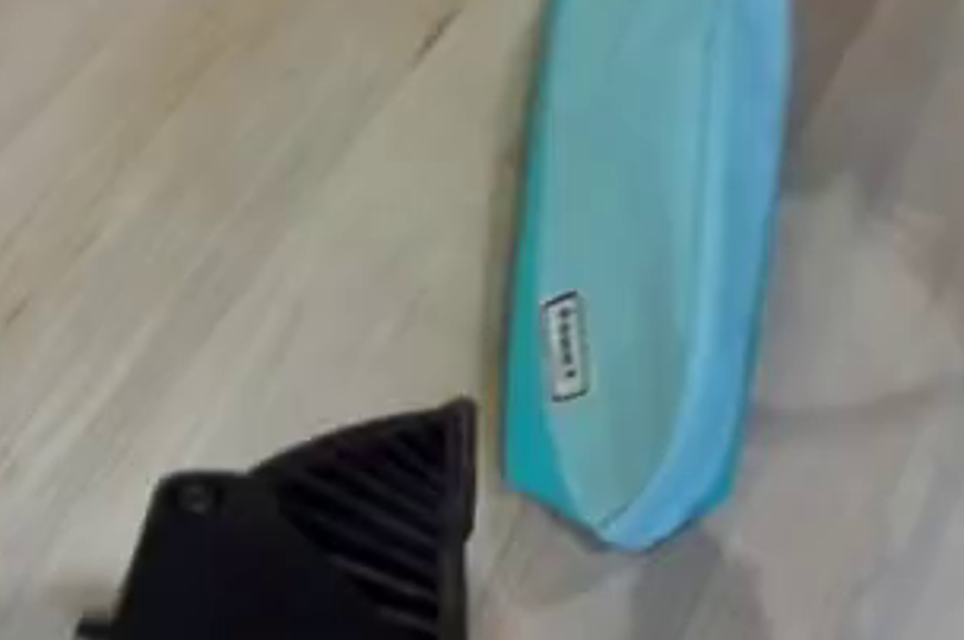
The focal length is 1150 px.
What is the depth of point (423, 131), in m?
0.406
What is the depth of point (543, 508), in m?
0.376
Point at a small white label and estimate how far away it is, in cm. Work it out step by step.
Pixel: (562, 312)
Edges: (560, 296), (572, 397)
Apparent span = sqrt((572 - 560)**2 + (397 - 296)**2) = 102 px
Real span ~ 3.2 cm
Distance from the camera = focal length * real span / apparent span = 1150 * 3.2 / 102 = 36.1 cm
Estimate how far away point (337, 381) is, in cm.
37.5
